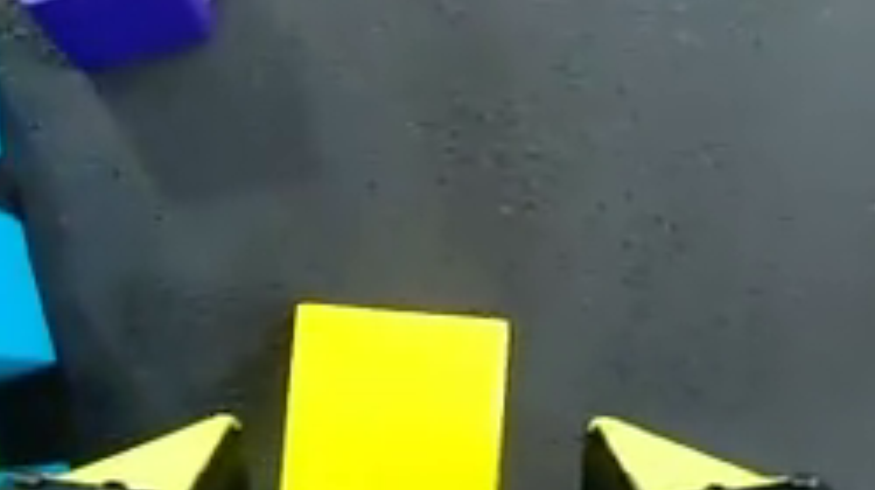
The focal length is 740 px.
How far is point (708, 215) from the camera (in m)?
0.14
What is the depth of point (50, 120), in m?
0.14
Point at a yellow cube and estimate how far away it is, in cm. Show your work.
Location: (397, 390)
Opposite edges: (287, 409), (503, 425)
Span in the image = √((503 - 287)² + (425 - 409)²) = 217 px
Real span ≈ 3.1 cm
Distance from the camera = focal length · real span / span in the image = 740 · 3.1 / 217 = 10.6 cm
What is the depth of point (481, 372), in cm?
10.1
